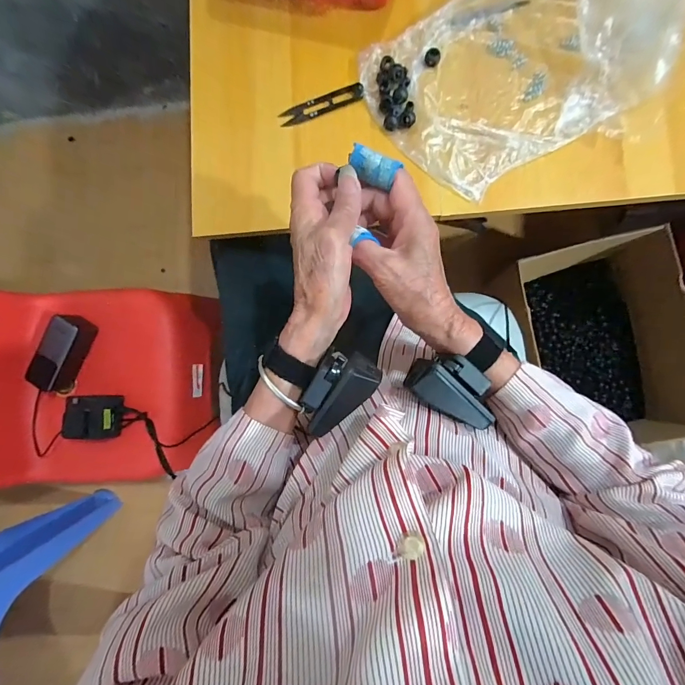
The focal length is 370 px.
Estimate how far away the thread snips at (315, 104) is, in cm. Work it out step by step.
Edges: (281, 124), (364, 92)
Real size ≈ 10.5 cm
Apparent size = √((364 − 281)² + (124 − 92)²) = 89 px
Distance from the camera = focal length × real size / apparent size = 370 × 10.5 / 89 = 43.7 cm
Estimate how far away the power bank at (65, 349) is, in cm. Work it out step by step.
Edges: (78, 315), (44, 392)
Real size ≈ 14.9 cm
Apparent size = √((78 − 44)² + (392 − 315)²) = 84 px
Distance from the camera = focal length × real size / apparent size = 370 × 14.9 / 84 = 65.6 cm
